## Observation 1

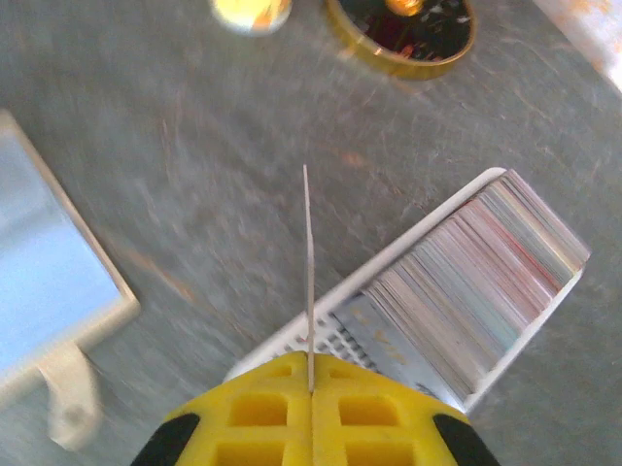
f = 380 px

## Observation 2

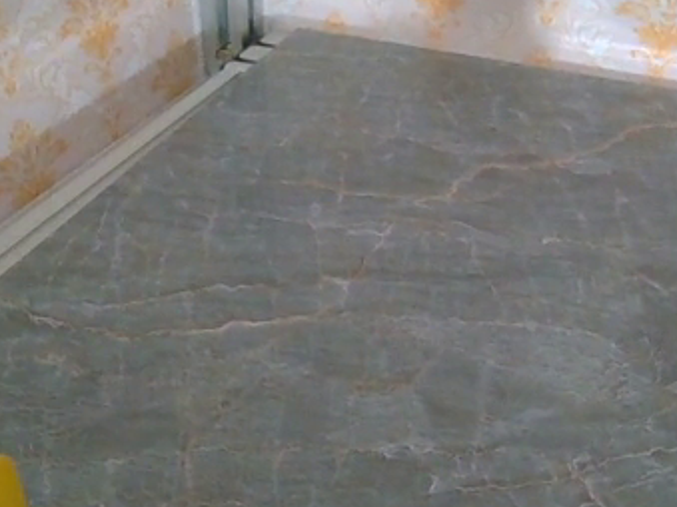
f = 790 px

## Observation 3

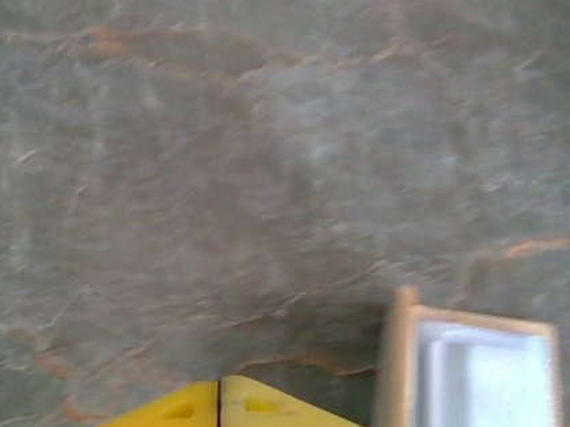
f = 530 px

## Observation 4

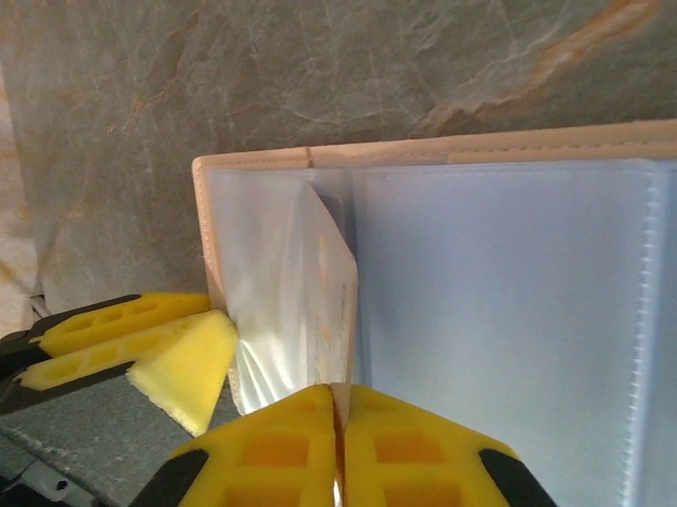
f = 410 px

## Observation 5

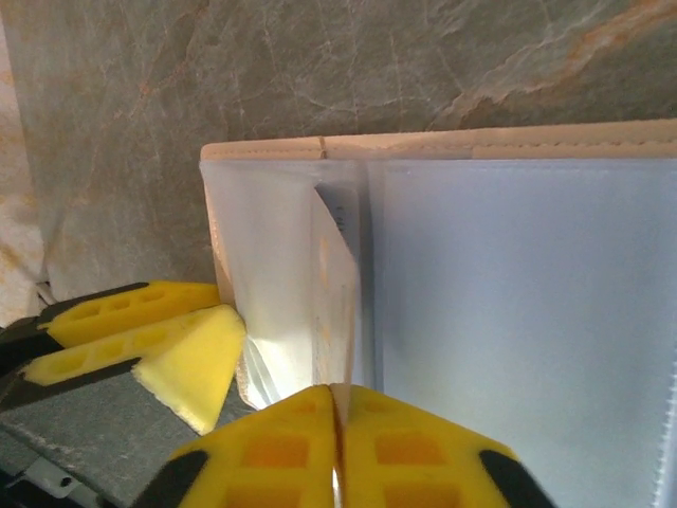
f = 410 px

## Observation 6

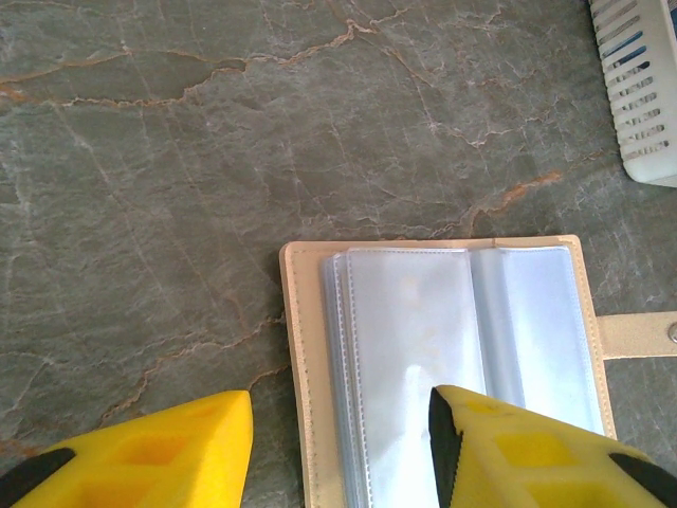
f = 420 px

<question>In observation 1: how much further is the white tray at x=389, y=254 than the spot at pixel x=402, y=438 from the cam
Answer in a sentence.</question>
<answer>It's 19.1 centimeters farther away.</answer>
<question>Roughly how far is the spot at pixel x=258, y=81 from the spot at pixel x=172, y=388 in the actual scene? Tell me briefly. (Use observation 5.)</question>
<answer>Looks like 9.9 centimeters.</answer>
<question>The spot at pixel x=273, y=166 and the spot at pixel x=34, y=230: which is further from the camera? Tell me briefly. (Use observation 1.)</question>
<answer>the spot at pixel x=273, y=166</answer>
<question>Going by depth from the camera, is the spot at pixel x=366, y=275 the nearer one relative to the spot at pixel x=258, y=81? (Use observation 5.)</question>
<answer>yes</answer>
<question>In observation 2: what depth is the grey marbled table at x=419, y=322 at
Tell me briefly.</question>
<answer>Close to 28.7 centimeters.</answer>
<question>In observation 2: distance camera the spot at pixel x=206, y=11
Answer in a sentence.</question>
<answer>That's 53.7 centimeters.</answer>
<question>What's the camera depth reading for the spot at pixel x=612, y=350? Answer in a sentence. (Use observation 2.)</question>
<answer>I'd say 27.4 centimeters.</answer>
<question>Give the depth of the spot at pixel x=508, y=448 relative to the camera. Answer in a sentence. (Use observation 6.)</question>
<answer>That's 6.8 centimeters.</answer>
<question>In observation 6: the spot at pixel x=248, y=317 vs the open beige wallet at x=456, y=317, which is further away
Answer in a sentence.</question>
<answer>The open beige wallet at x=456, y=317 is farther.</answer>
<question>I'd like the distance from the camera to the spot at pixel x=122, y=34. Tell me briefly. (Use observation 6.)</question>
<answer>Depth: 12.5 centimeters.</answer>
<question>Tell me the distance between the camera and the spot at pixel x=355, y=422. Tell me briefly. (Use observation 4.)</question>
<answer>About 7.3 centimeters from the camera.</answer>
